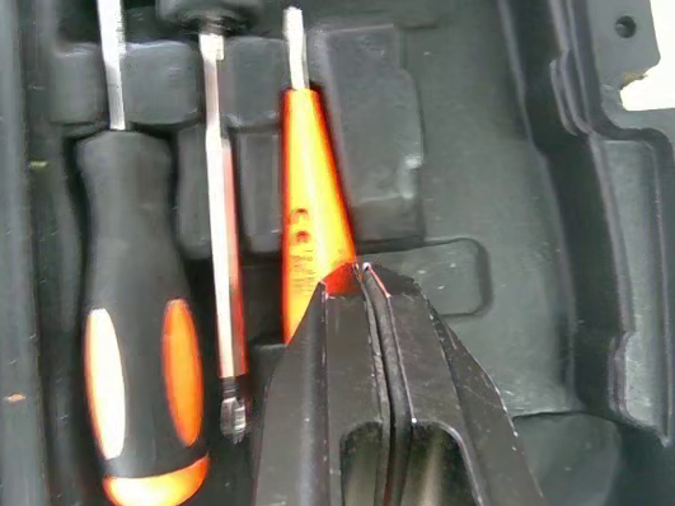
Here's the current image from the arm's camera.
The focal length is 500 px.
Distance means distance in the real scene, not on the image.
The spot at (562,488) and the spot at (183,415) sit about 0.090 meters from each other.
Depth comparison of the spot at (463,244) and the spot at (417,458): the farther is the spot at (463,244).
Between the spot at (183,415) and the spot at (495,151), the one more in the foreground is the spot at (183,415).
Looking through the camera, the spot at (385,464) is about 0.063 meters away.
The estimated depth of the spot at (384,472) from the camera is 0.063 meters.
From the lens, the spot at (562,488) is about 0.121 meters away.
